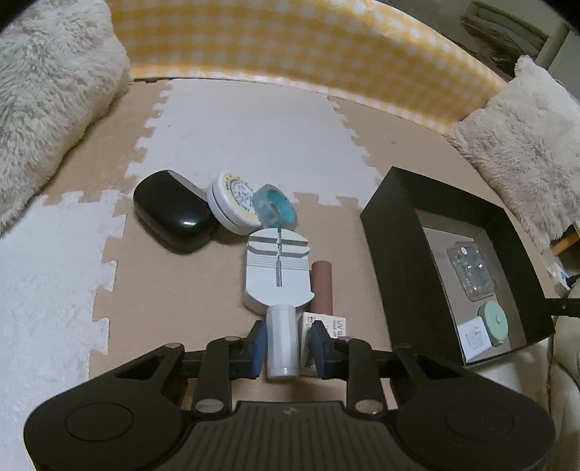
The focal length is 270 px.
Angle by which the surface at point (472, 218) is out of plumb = 3°
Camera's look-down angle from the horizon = 50°
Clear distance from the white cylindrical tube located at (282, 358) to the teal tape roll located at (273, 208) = 2.8 inches
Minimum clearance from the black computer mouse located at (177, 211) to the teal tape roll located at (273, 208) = 1.2 inches
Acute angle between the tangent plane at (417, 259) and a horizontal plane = 90°
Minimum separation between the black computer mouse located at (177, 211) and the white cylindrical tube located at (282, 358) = 2.8 inches
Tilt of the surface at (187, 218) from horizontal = 17°
